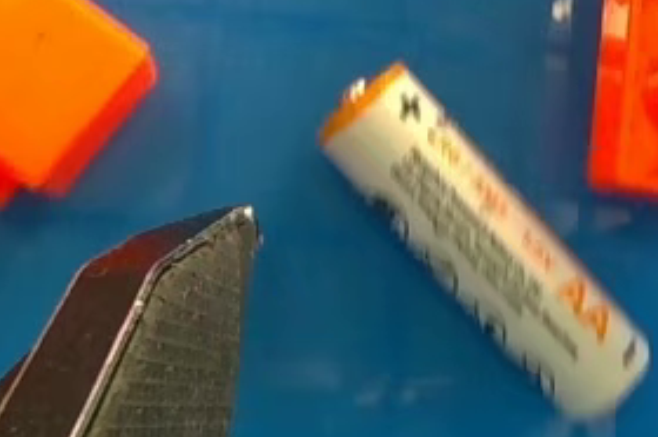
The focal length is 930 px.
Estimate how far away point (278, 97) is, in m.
0.128
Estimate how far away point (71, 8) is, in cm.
10.6
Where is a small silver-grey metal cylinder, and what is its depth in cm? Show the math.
Pixel: (487, 238)
Edge pixels: (348, 90), (624, 400)
Size in pixels = sqrt((624 - 348)**2 + (400 - 90)**2) = 415 px
Physical size ~ 5.4 cm
Distance = focal length * physical size / size in pixels = 930 * 5.4 / 415 = 12.1 cm
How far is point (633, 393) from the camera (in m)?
0.131
